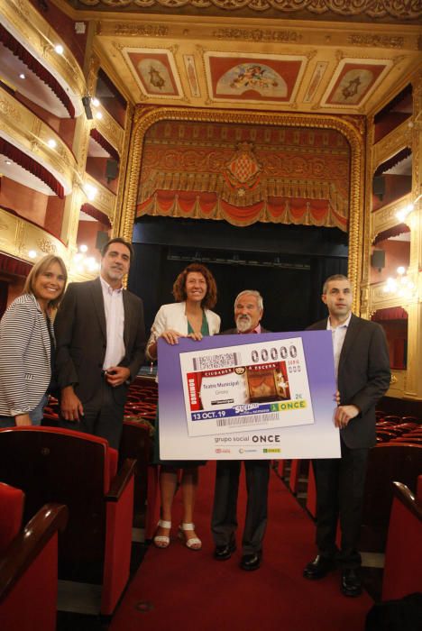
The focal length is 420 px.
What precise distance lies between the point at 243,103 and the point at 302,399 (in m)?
10.2

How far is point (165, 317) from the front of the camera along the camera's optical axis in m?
2.41

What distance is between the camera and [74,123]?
883 centimetres

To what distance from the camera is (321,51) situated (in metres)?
8.58

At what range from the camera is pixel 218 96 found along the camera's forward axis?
10.3 meters

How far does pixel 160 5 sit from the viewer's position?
8367 mm

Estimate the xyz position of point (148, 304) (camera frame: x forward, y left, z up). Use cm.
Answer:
(1207, 181, 33)

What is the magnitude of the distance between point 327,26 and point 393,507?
9267 millimetres

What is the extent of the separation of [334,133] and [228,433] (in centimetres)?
1058

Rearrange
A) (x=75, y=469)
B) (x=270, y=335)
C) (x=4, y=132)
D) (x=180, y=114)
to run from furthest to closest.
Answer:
(x=180, y=114) > (x=4, y=132) > (x=270, y=335) > (x=75, y=469)

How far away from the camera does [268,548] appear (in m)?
2.34

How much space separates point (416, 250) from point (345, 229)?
2257 millimetres

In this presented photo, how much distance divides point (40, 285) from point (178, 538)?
160 centimetres

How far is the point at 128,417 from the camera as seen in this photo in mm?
2736

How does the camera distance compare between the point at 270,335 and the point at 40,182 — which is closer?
the point at 270,335

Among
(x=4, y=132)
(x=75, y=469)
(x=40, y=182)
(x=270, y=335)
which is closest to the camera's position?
(x=75, y=469)

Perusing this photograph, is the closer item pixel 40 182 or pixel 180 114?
pixel 40 182

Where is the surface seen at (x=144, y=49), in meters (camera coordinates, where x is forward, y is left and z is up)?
(8.93, 1.42, 5.70)

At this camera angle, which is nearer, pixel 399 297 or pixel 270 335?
pixel 270 335

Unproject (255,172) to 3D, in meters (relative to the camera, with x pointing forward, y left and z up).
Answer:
(10.30, -1.10, 3.52)

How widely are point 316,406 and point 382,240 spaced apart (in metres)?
9.25

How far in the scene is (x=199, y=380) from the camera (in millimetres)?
2047

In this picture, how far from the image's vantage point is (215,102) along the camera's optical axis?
10.5 metres
